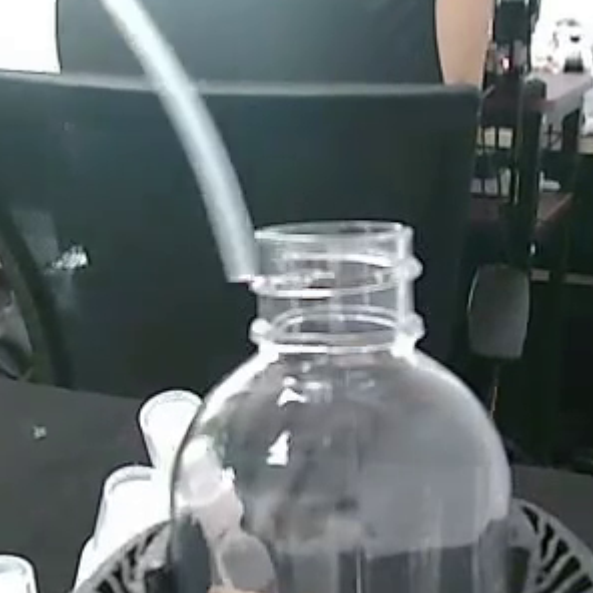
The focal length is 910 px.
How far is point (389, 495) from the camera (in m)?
0.110
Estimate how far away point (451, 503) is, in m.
0.113
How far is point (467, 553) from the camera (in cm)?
11.3
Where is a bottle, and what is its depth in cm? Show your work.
Position in the image: (343, 475)
Edge pixels: (173, 544), (505, 544)
Size in pixels = 505 - 173 = 332 px
True size ≈ 4.2 cm
Depth = focal length · true size / size in pixels = 910 · 4.2 / 332 = 11.5 cm
